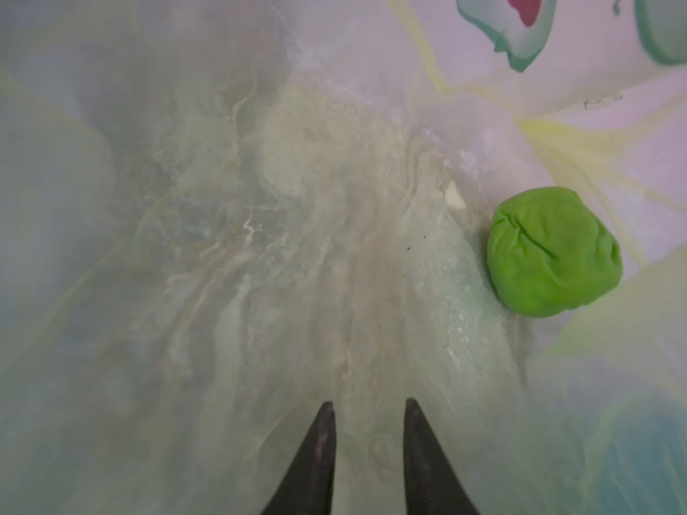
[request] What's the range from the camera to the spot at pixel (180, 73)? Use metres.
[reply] 0.151
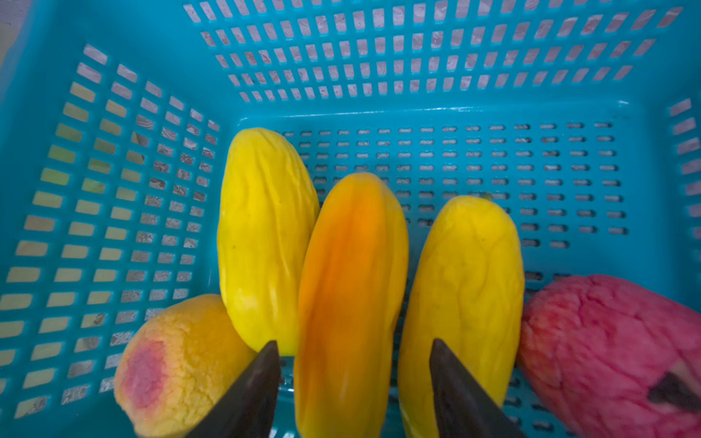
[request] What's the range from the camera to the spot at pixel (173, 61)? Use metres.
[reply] 0.157
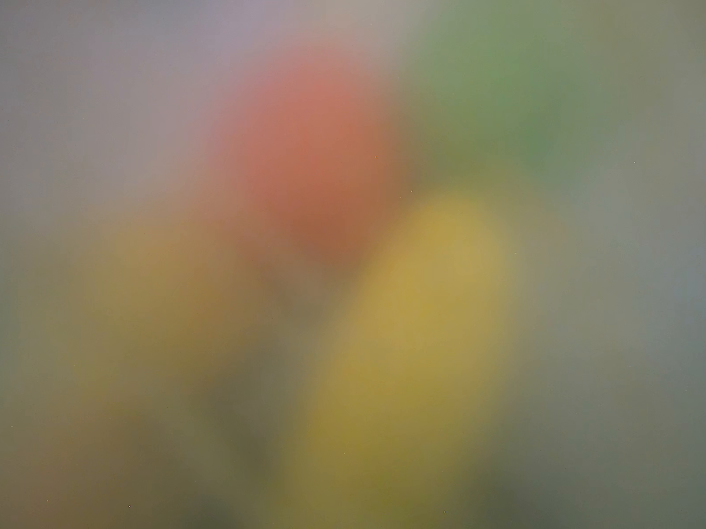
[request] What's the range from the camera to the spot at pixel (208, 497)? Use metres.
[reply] 0.043
